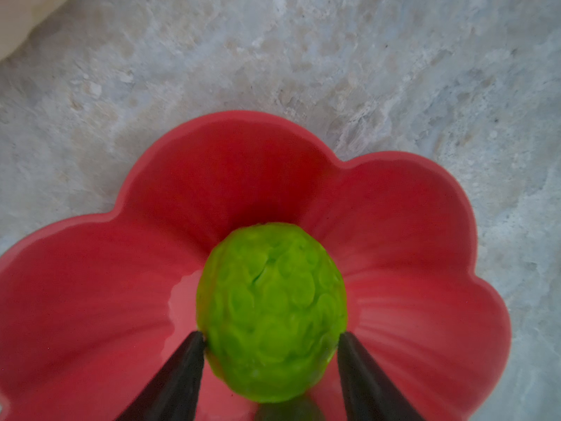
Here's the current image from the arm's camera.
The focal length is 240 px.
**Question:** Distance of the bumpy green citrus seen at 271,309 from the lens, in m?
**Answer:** Maybe 0.090 m.

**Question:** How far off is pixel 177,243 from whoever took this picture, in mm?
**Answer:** Depth: 121 mm.

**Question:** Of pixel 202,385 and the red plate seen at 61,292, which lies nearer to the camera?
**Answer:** Closer: the red plate seen at 61,292

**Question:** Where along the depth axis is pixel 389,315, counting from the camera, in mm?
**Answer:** Approximately 165 mm.

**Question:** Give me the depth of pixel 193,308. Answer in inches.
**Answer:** It's roughly 5.9 in from the lens.

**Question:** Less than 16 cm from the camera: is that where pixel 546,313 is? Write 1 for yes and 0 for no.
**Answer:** 0

